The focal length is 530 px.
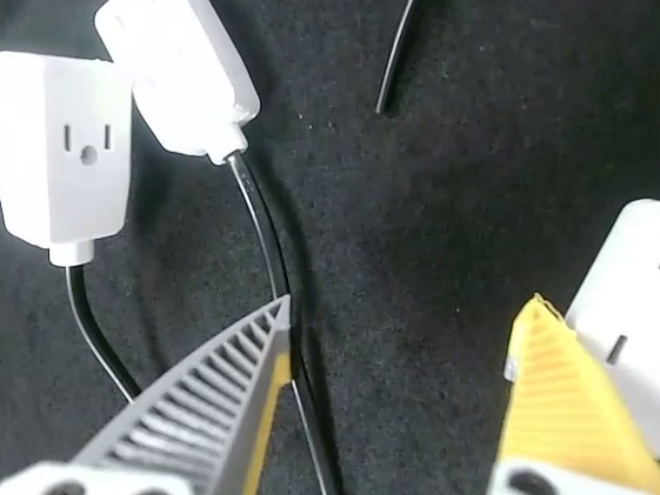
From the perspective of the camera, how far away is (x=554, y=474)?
0.07m

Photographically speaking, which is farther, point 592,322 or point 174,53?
point 174,53

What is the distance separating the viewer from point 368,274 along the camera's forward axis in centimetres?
14.9

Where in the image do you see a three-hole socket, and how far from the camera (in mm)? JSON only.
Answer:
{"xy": [62, 154], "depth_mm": 148}

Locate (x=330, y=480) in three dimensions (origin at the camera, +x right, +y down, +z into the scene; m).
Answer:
(0.000, 0.068, 0.159)

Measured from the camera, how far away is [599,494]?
2.80 inches

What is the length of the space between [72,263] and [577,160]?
5.63 inches

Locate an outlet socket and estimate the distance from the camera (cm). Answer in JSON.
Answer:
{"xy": [653, 308], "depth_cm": 10.7}

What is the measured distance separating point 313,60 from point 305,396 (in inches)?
3.80

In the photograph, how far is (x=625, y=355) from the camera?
0.11m

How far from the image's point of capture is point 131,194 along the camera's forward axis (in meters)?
0.17

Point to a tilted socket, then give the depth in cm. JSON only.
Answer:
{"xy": [177, 53], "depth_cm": 14.5}

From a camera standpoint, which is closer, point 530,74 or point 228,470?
point 228,470

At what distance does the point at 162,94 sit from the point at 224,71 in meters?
0.02

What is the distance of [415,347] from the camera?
14.8 cm

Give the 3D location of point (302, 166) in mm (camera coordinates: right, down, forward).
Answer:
(-8, -23, 151)

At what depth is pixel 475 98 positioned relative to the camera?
13.5 cm

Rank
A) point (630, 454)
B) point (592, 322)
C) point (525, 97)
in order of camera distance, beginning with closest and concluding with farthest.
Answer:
1. point (630, 454)
2. point (592, 322)
3. point (525, 97)

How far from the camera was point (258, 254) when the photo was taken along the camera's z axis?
0.518 ft
